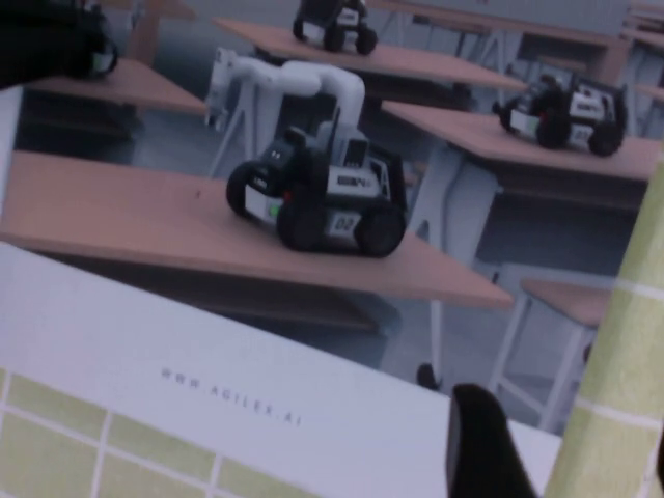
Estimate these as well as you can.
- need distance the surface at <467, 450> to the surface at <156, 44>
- 7.3 inches
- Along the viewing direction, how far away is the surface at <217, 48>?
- 8.6 inches
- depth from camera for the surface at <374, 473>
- 8.9 inches
